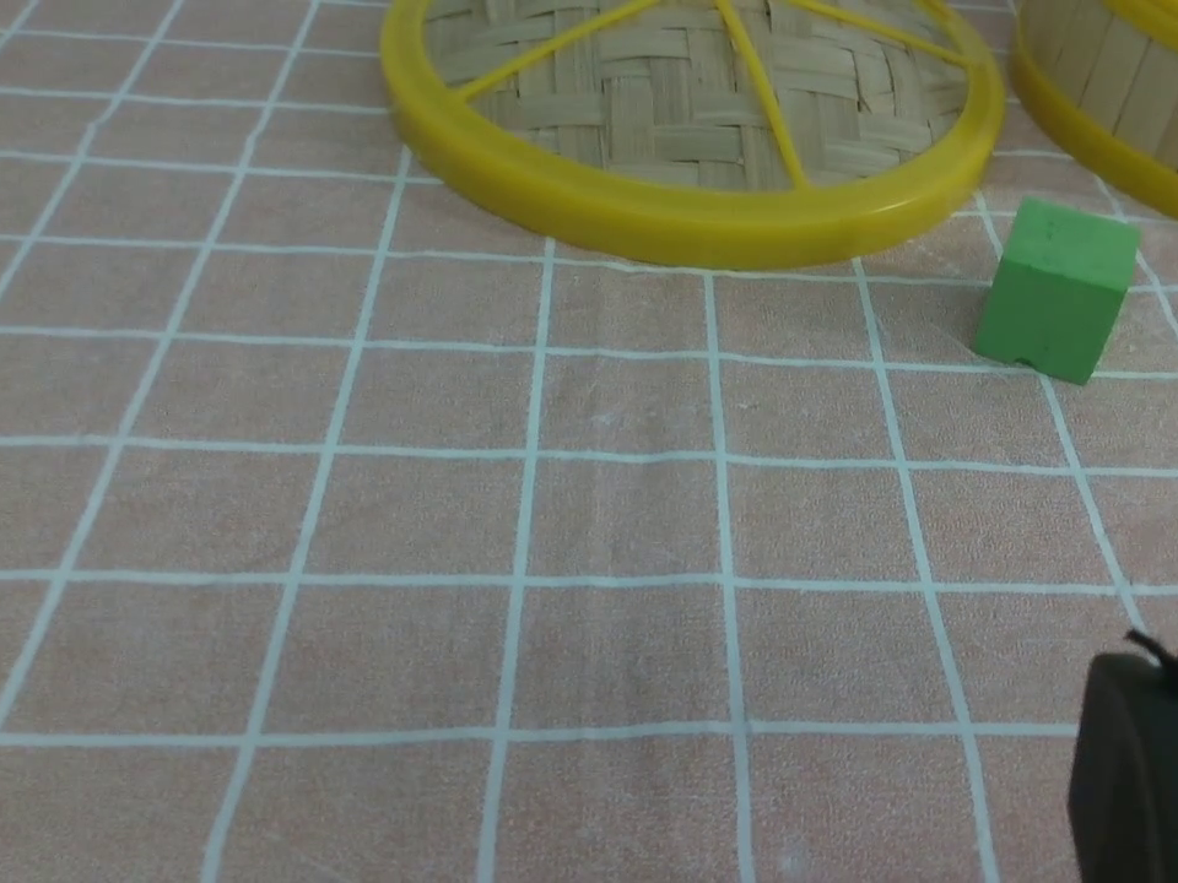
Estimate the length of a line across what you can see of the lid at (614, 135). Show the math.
Physical size ≈ 20.2 cm
Opposite edges: (400, 135), (998, 135)
Apparent size = 998 − 400 = 598 px
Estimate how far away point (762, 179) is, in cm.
34.4
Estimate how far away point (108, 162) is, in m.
0.344
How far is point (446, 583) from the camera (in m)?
0.248
